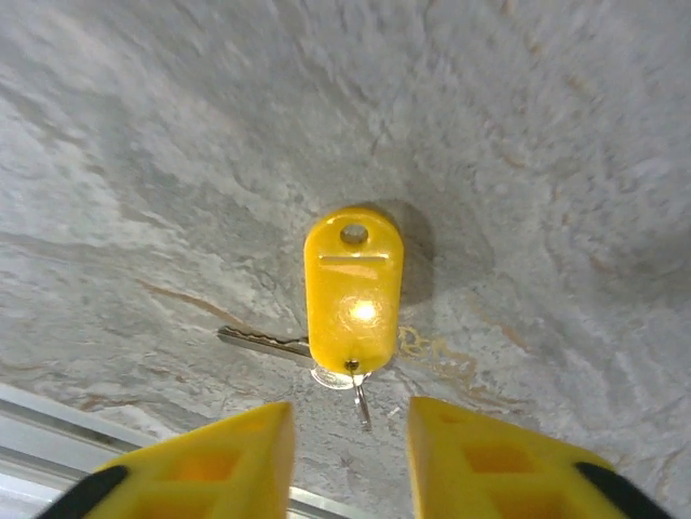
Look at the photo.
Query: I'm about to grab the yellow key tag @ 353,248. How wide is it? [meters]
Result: approximately 0.022 m
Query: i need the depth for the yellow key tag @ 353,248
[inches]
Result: approximately 3.6 in
